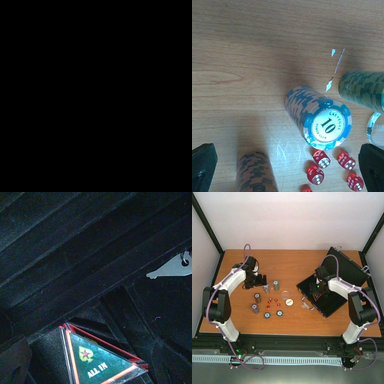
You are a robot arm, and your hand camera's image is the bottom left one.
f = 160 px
Operator: For the fingers to point straight at the silver key seen at (172, 268), how much horizontal and vertical travel is needed? A rough figure will do. Write numbers in words.
Robot: Sixty-three millimetres right, then thirty-three millimetres up
Operator: The silver key seen at (172, 268): still ahead of the fingertips after they advance 70 millimetres in the direction they face? Write 1 for yes and 0 for no.
Robot: 0
